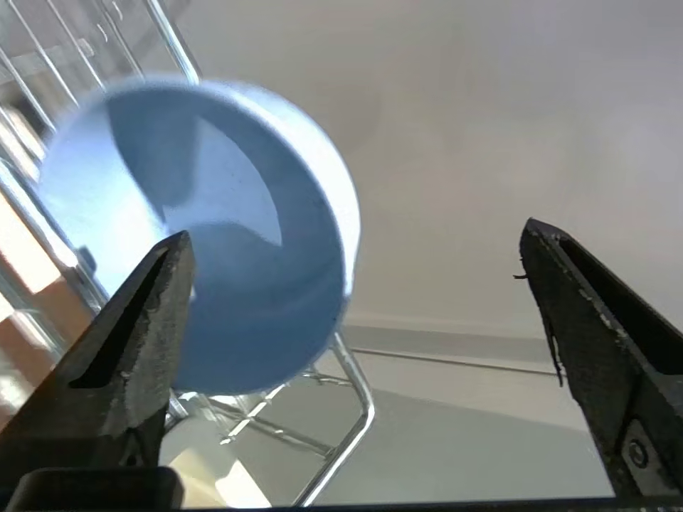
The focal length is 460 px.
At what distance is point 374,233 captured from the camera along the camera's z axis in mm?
315

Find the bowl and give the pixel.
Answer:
[208,235]

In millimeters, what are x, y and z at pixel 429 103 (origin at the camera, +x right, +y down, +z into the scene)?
(44, -77, 233)

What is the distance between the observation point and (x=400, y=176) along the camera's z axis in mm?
272

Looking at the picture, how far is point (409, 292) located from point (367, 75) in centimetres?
15.8

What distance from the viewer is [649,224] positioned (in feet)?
0.695

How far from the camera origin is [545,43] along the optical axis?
0.619ft

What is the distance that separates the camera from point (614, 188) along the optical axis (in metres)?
0.210

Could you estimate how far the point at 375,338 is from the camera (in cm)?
40.1

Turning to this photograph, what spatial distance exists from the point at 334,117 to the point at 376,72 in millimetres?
42

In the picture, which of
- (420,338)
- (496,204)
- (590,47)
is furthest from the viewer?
(420,338)

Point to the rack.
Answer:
(364, 402)

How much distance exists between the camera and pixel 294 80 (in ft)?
0.881

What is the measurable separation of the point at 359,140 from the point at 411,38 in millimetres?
68

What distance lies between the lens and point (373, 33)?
22.5 centimetres

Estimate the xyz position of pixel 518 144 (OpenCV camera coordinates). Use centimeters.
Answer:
(8.4, -5.3, 22.2)

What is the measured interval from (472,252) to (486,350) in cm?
8.8

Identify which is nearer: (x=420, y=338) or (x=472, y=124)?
(x=472, y=124)

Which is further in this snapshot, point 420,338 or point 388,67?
point 420,338
